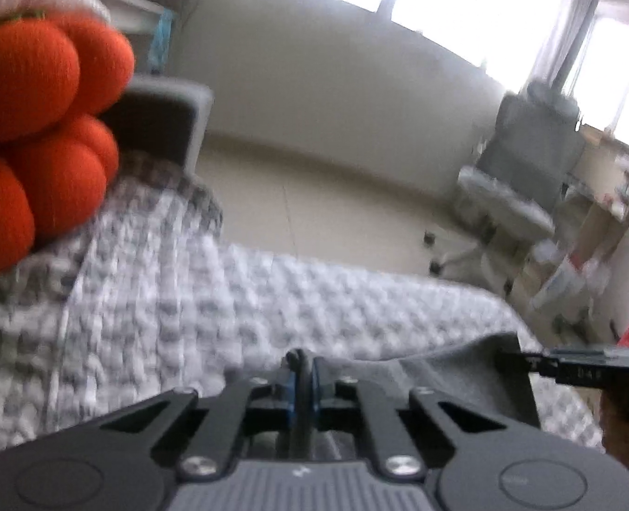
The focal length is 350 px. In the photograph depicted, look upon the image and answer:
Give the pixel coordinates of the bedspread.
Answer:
[259,295]

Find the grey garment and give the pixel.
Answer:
[454,374]

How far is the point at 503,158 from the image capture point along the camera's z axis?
1570 mm

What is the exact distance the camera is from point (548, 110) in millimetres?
1424

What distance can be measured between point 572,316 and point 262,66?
226.2 cm

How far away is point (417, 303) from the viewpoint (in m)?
0.435

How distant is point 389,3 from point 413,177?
4.073ft

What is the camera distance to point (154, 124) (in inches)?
18.70

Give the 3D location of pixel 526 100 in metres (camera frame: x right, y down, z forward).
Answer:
(1.154, -0.866, 1.499)

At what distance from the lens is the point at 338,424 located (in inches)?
3.74

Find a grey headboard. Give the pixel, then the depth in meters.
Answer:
[166, 114], 0.472 meters

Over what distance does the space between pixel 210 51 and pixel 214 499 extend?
2.138 metres

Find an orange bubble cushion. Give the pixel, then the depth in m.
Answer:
(27, 119), 0.214 m

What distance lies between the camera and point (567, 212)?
171.9 cm

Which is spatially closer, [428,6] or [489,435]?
[489,435]

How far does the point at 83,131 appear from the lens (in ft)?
1.129

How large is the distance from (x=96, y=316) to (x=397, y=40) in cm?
224.0

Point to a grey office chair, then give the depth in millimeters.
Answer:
(523,165), 1517 millimeters

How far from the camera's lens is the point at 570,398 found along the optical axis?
372mm

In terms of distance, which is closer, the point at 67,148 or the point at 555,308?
the point at 67,148

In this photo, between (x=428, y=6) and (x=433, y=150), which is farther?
(x=433, y=150)

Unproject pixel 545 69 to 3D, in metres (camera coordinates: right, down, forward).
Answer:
(1.598, -1.319, 1.743)
